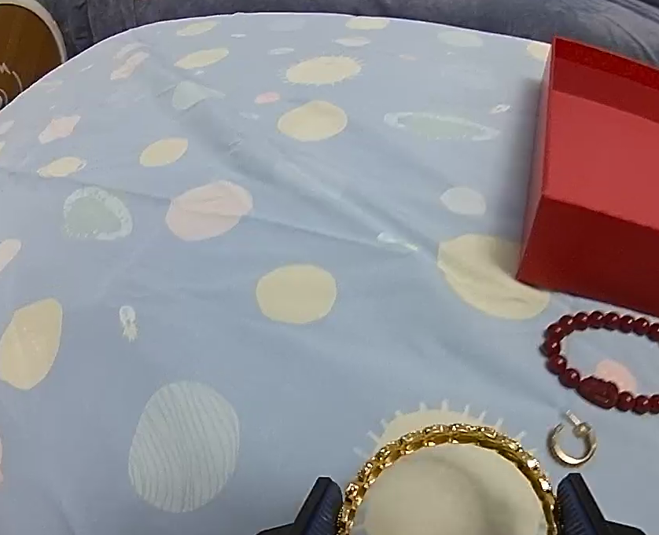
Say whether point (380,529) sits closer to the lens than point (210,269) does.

yes

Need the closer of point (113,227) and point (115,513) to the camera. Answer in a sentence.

Between point (113,227) and point (115,513), the one that comes first in depth is point (115,513).

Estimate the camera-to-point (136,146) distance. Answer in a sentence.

Measured from the camera, point (136,146) is 31.1 cm away.

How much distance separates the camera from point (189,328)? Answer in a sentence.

Measured from the camera, point (189,328) is 19.5 cm away.

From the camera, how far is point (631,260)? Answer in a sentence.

Point (631,260) sits 16.8 cm from the camera.

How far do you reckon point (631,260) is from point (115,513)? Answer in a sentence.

Point (631,260) and point (115,513) sit about 21.8 cm from each other.

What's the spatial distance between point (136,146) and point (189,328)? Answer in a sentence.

Point (136,146) and point (189,328) sit about 17.8 cm from each other.

